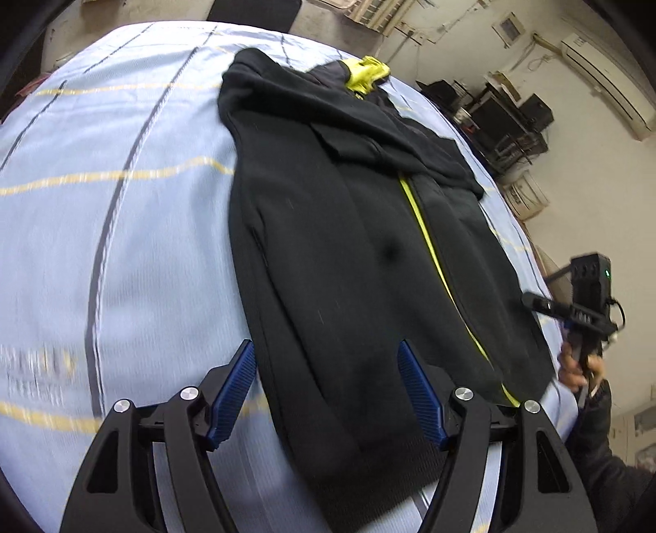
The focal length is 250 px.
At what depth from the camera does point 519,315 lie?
0.781ft

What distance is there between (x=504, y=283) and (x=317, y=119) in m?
0.280

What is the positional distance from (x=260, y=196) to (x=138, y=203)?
8.0 centimetres

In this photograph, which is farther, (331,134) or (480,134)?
(480,134)

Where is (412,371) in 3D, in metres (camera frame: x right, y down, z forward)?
(0.033, 0.037, 0.092)

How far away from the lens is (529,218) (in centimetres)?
119.0

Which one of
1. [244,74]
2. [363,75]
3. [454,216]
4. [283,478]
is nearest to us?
[283,478]

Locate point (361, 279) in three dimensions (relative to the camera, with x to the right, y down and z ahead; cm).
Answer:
(2.0, 0.0, 15.9)

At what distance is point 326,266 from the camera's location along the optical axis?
0.151 meters

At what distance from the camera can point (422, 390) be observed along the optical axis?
0.079 m

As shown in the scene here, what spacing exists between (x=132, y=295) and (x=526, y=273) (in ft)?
1.735

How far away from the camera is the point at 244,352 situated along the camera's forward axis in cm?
9.9

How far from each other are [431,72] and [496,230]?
5.038 feet

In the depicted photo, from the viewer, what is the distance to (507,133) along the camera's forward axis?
1.092 metres

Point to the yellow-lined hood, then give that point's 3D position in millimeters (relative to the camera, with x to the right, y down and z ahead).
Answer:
(367, 74), at (69, -373, 345)

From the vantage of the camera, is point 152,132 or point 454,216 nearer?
point 152,132

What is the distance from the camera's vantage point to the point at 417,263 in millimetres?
182

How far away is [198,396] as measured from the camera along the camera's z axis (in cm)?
6.6
